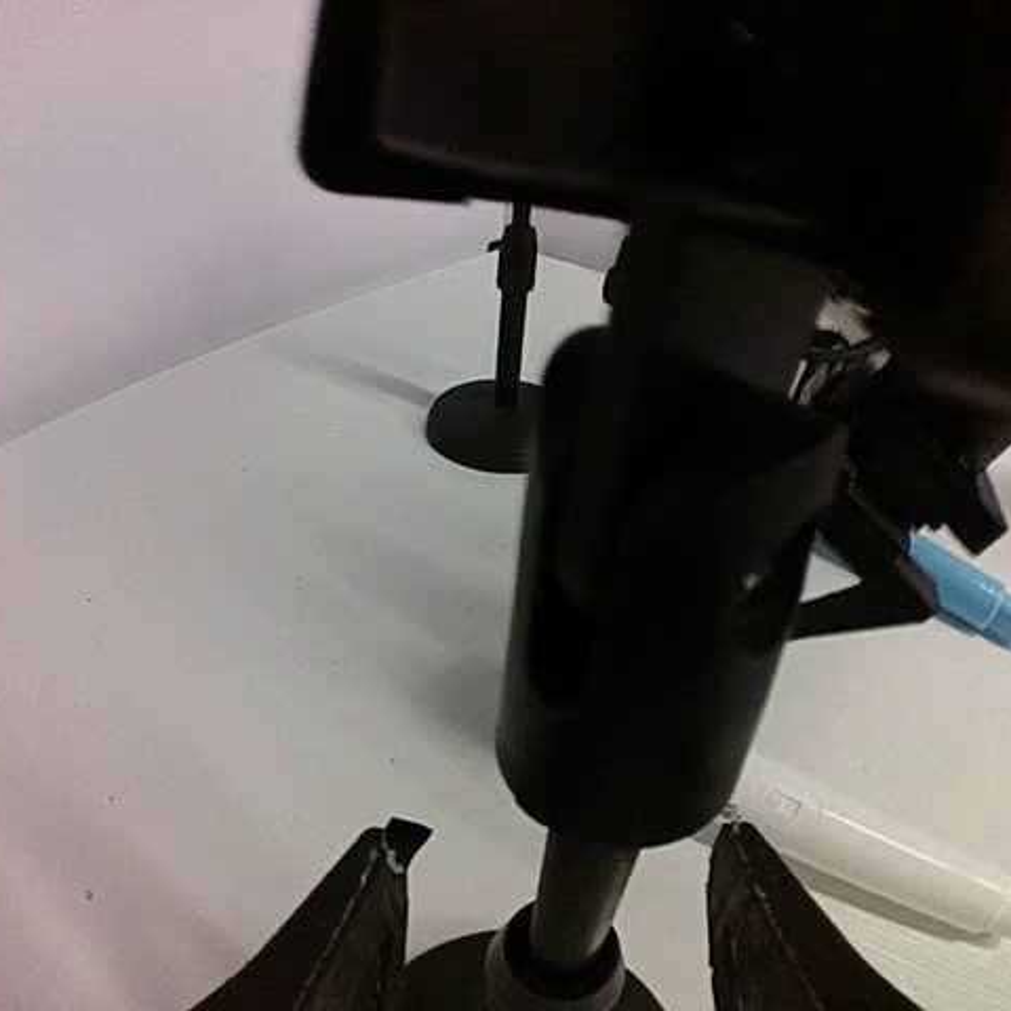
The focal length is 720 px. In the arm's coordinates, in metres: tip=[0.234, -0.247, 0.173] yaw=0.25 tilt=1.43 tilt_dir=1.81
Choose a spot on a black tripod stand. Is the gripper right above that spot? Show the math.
Black tripod stand: pixel (483, 420)
Where the gripper would land: below the picture
Error right in the picture ≈ -0.040 m
Error up in the picture ≈ 0.391 m
Picture right, in the arm's axes = (cos(yaw), sin(yaw)) = (cos(0.25), sin(0.25)) = (0.969, 0.247)
Picture up, in the arm's axes = (-sin(yaw), cos(yaw)) = (-0.247, 0.969)
Move = error right · picture right + error up · picture up = -0.040 · (0.969, 0.247) + 0.391 · (-0.247, 0.969) = (-0.135, 0.369) m
Target = tip + move = (0.234, -0.247) + (-0.135, 0.369) = (0.099, 0.122) m
Distance to move = √((-0.135)² + 0.369²) = 0.393 m
Lined up (within 0.02 m)? 0.393 ≥ 0.02, so no
